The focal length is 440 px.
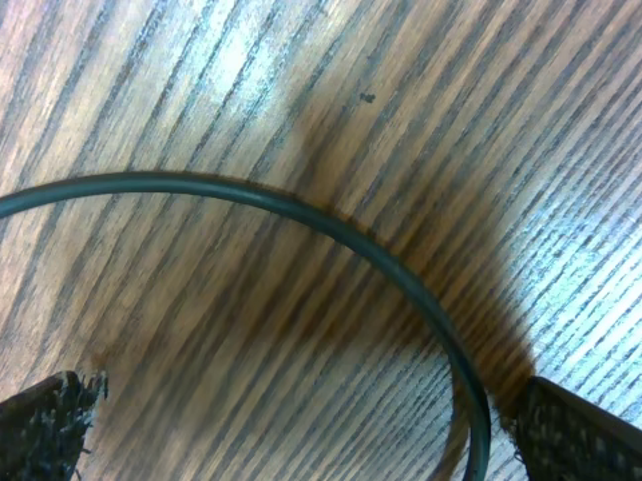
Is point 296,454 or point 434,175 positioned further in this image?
point 296,454

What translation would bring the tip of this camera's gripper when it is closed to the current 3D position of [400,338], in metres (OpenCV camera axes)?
(0.020, -0.013, 0.001)

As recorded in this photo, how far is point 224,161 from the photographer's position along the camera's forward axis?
0.086m

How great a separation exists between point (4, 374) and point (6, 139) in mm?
59

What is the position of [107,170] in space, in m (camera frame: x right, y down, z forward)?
(-0.044, -0.015, 0.089)

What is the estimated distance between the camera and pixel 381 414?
0.334ft

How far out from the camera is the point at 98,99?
0.277ft

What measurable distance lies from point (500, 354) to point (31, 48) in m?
0.115

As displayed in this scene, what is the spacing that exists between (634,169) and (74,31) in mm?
109

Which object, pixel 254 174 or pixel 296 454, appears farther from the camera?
pixel 296 454

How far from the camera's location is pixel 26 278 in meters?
0.097

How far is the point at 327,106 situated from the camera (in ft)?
0.269

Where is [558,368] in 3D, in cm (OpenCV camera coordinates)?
(5.2, 2.8, 9.5)

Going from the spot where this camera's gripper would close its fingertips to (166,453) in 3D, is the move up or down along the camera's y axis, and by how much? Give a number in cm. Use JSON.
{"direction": "down", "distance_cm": 2.0}

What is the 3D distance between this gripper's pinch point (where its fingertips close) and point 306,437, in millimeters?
17

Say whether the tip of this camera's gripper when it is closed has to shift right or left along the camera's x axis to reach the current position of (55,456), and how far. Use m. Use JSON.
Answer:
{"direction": "left", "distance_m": 0.048}

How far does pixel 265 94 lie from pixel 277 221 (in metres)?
0.025

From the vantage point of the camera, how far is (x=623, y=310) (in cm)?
9.0

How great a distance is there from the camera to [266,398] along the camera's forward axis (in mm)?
103

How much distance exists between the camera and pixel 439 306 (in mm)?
92

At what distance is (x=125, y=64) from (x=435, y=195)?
65 millimetres

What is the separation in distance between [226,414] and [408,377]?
0.147ft

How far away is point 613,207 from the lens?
0.276 feet

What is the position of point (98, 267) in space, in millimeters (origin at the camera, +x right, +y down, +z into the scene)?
(-50, 6, 95)
